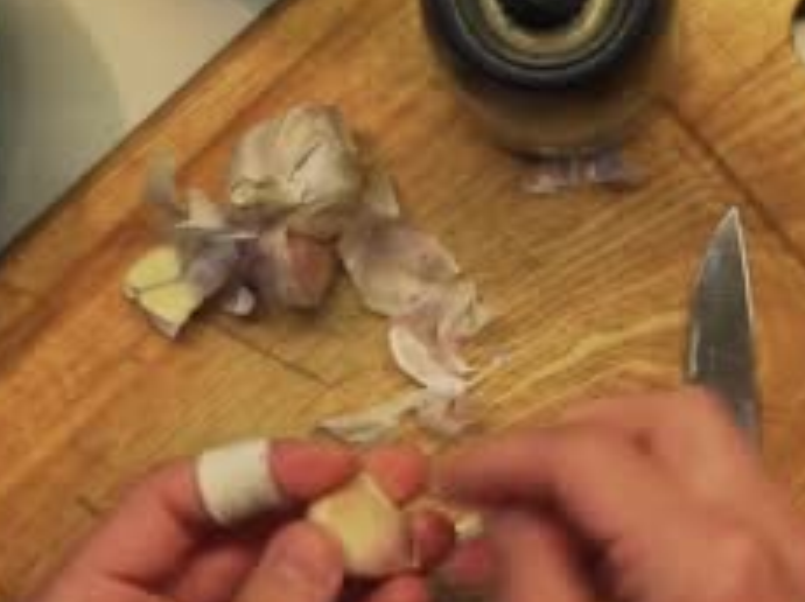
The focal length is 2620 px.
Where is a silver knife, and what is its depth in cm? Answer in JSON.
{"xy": [726, 327], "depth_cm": 68.6}
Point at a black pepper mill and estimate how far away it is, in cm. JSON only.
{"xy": [551, 8], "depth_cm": 64.0}
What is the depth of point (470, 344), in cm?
69.8
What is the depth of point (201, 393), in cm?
70.4
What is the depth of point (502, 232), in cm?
69.8
